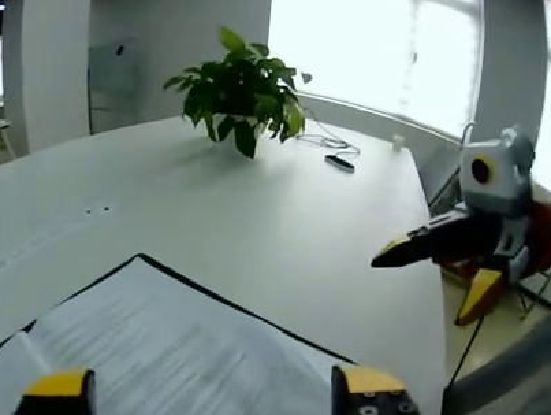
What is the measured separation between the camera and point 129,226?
0.423m

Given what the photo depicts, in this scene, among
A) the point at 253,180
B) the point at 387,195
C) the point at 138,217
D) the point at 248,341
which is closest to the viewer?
the point at 248,341

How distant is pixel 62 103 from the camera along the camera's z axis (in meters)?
2.045

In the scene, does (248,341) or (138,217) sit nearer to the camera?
(248,341)

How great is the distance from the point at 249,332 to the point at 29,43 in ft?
9.178

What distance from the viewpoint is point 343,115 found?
217.2cm

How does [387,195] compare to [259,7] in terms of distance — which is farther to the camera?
[259,7]

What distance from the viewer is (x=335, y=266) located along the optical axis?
0.428m

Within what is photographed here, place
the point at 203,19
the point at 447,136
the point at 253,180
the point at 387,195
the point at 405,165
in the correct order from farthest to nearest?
the point at 203,19, the point at 447,136, the point at 405,165, the point at 387,195, the point at 253,180

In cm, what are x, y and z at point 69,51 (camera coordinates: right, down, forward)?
(-178.8, -155.7, 188.8)

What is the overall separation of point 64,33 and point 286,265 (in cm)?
286.1

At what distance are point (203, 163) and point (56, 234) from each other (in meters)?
0.443

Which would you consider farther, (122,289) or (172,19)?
(172,19)

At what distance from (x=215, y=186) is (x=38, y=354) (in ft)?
1.588

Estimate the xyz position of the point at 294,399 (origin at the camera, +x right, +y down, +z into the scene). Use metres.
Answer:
(0.025, 0.166, 0.214)

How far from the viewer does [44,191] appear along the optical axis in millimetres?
488

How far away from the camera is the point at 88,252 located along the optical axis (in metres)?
0.345

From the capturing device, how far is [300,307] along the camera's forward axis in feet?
1.110

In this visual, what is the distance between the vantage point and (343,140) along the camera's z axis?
4.602 ft

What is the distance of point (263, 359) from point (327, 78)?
2.311 metres

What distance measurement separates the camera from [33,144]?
1.888 meters

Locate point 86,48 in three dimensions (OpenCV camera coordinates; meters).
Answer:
(-1.702, -1.640, 2.056)

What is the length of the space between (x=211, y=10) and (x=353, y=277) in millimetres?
2703
